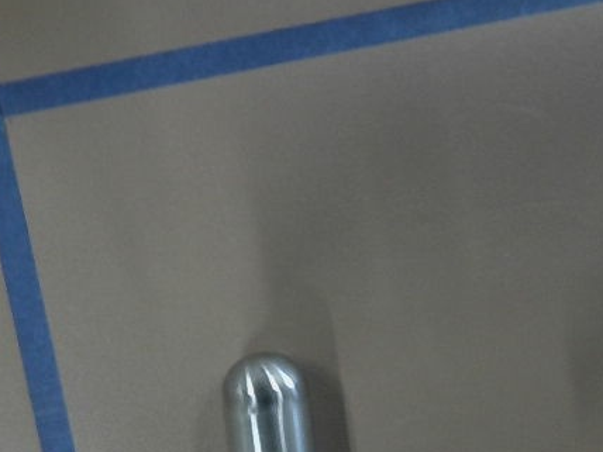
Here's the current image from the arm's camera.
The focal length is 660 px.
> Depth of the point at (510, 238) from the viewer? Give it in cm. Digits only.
19.5
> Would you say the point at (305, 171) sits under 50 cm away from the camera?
yes
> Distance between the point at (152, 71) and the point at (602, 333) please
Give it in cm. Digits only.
15.3
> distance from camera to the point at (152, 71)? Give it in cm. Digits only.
19.0
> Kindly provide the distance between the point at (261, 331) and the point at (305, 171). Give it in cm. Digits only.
4.9
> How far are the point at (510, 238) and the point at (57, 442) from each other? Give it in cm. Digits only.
14.7
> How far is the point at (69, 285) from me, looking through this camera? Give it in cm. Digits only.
18.9
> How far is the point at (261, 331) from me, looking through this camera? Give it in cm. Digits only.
19.2
